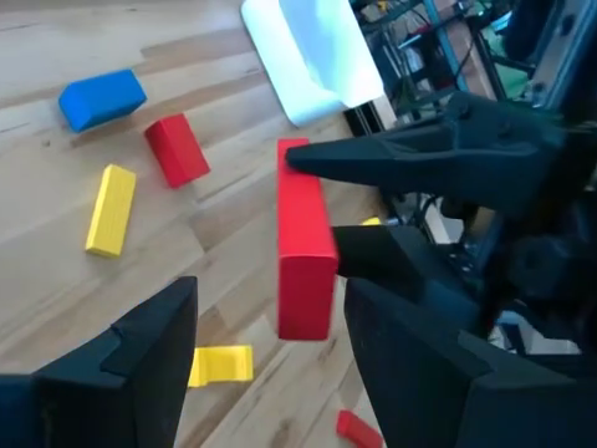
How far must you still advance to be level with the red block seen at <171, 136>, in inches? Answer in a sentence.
For the fingertips to be even with the red block seen at <171, 136>, the arm must advance 10.6in.
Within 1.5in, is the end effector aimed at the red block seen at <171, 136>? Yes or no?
no
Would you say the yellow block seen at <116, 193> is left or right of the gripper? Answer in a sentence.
To bring the tool in line with the yellow block seen at <116, 193>, nudge it left.
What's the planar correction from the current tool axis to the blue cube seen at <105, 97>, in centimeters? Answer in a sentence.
The sideways and vertical offset from the gripper's axis to the blue cube seen at <105, 97> is 12.1cm left and 4.4cm up.
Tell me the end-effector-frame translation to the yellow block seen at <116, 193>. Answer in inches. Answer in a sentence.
Using the gripper's own axes, the move from the fingertips to the yellow block seen at <116, 193> is 4.4in left, 1.2in down and 8.7in forward.
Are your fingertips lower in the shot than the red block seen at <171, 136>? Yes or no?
Yes.
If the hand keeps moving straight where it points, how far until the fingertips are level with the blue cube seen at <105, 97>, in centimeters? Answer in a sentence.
The approach depth from the fingertips to the blue cube seen at <105, 97> is about 24.3cm.
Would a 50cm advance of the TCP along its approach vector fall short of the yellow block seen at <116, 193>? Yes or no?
no
